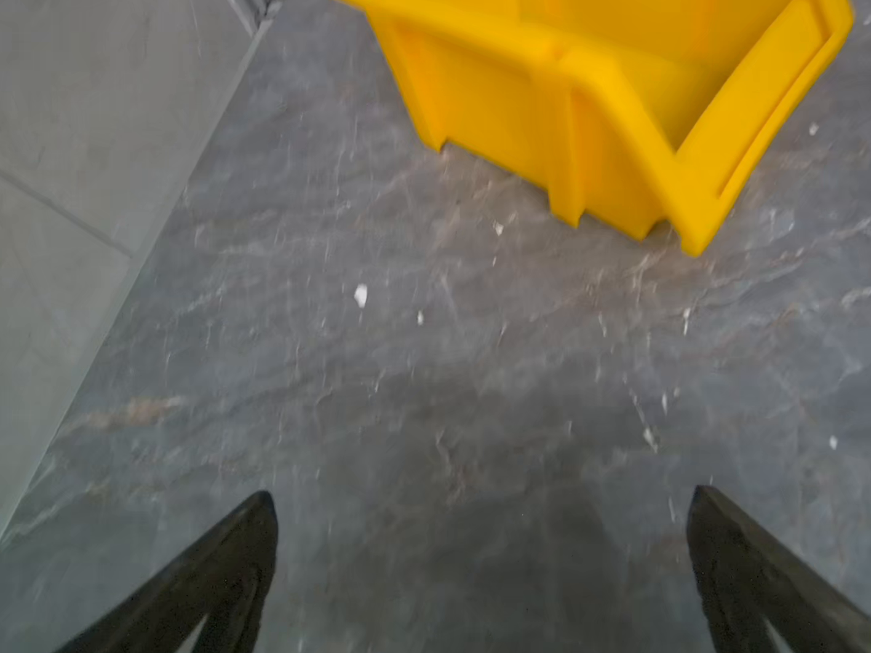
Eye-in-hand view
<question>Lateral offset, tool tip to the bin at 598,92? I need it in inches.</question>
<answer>Right by 1.3 in.</answer>
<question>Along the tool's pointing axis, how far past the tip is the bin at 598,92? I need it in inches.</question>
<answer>~2.7 in.</answer>
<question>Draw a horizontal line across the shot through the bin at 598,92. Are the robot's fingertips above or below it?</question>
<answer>Below.</answer>
